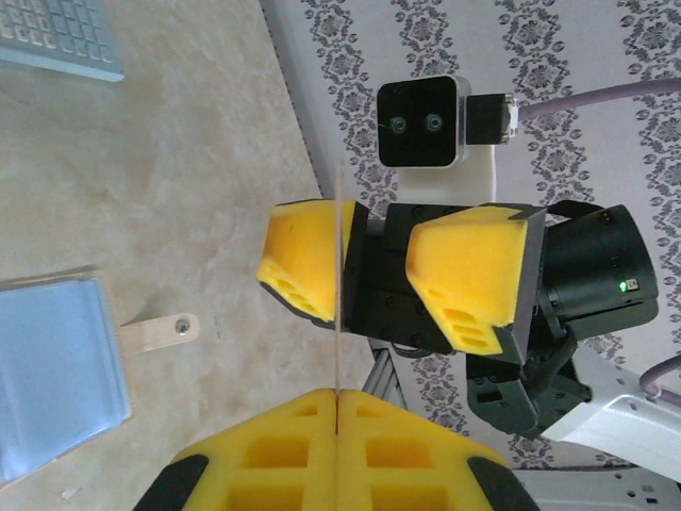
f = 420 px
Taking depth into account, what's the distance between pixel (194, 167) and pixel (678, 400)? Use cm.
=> About 44 cm
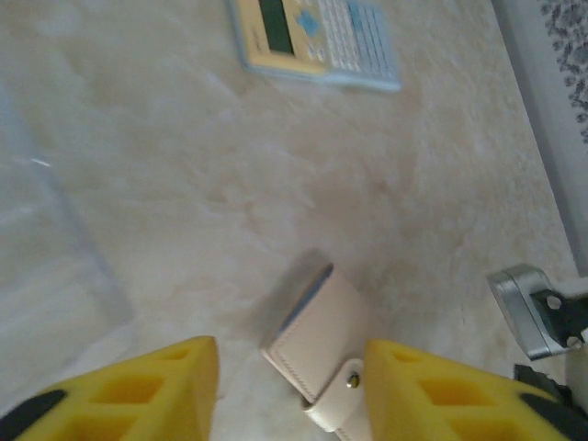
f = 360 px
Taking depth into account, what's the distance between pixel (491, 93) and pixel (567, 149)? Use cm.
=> About 19 cm
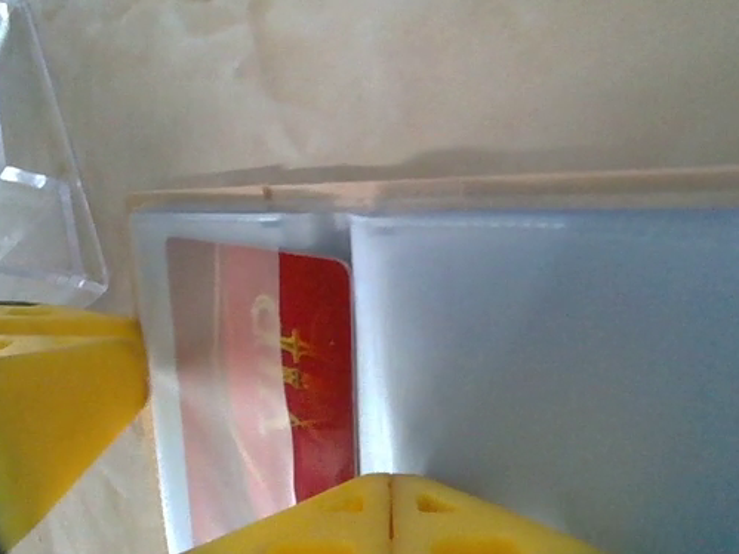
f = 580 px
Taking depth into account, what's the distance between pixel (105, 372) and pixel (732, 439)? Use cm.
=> About 11 cm
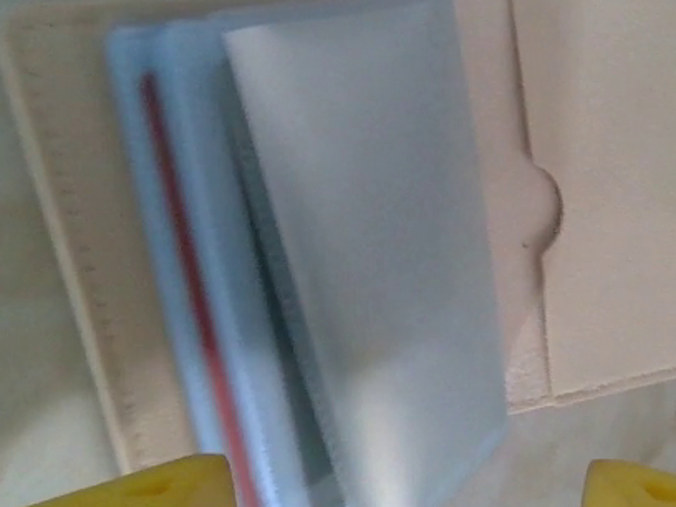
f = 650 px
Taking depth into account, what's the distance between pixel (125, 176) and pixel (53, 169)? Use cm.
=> About 1 cm
